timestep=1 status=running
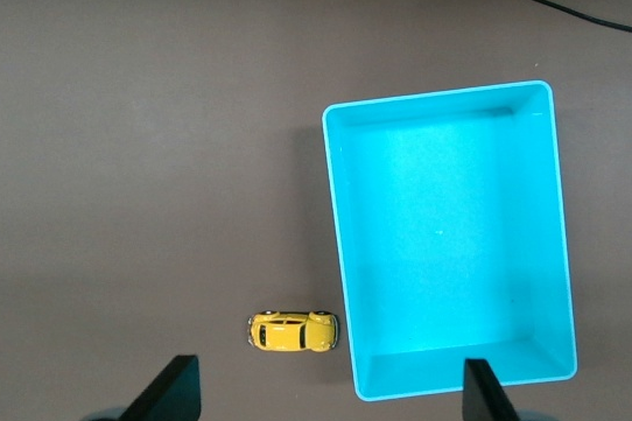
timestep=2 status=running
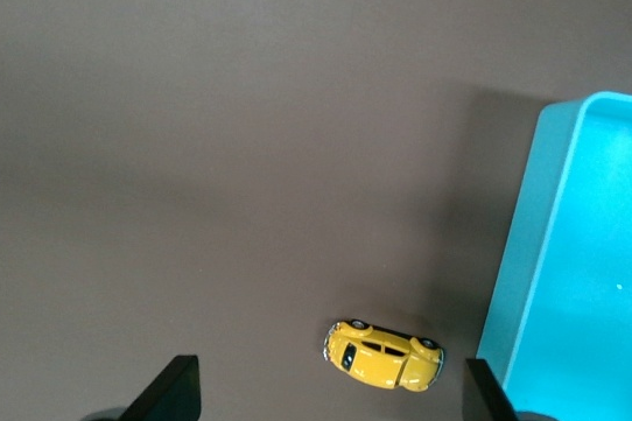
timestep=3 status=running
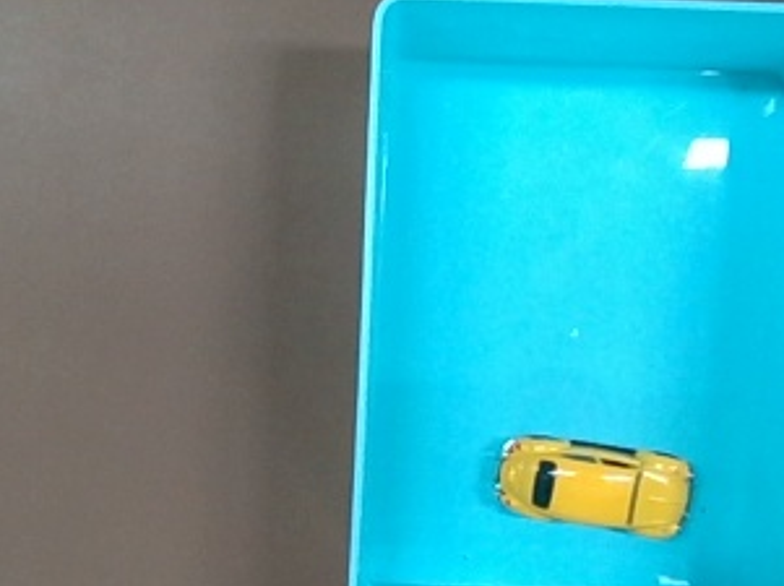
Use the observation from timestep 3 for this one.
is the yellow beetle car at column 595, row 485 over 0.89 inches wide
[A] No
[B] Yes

B

